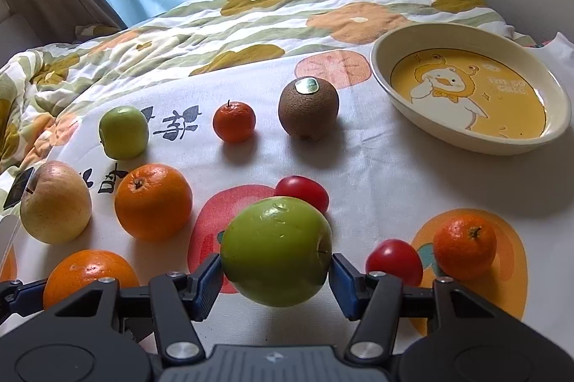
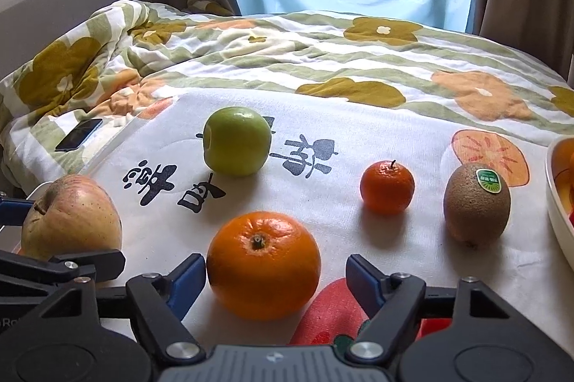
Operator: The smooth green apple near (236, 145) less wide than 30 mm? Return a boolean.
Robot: False
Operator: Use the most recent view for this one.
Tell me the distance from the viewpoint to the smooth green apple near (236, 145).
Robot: 219 mm.
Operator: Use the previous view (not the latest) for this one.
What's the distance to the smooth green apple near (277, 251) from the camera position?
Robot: 118 mm.
